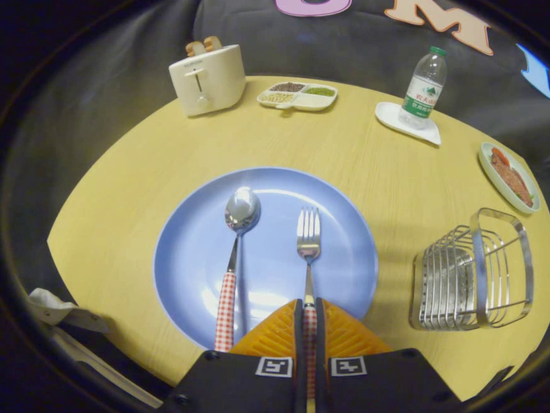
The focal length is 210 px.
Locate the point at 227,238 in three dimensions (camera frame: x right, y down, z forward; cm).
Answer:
(-5.0, 3.7, 21.0)

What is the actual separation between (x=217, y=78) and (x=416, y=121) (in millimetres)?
393

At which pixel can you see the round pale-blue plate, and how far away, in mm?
(345,263), 178 mm

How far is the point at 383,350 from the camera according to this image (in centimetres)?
6.2

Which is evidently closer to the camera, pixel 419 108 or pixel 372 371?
pixel 372 371

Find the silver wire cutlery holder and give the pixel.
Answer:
(471,275)

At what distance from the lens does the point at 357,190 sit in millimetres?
243

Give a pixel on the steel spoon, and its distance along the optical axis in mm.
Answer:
(237, 238), 205 mm

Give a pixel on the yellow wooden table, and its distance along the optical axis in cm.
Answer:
(383,168), 26.0 cm

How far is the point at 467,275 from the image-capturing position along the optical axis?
14.5 cm

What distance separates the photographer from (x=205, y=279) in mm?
186

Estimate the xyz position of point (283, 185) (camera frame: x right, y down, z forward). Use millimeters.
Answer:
(10, -28, 237)

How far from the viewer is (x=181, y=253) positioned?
19.8 cm

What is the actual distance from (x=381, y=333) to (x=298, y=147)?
296 millimetres

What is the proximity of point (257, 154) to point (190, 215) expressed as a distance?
14.5cm

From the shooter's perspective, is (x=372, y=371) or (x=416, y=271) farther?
(x=416, y=271)

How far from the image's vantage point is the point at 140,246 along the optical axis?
0.231 meters

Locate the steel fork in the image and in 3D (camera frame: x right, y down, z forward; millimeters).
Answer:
(308,250), at (30, 47, 185)

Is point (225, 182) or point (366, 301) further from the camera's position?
point (225, 182)

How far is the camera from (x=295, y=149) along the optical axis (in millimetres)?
297

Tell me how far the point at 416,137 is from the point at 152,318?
20.23 inches

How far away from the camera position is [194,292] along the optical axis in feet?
0.582
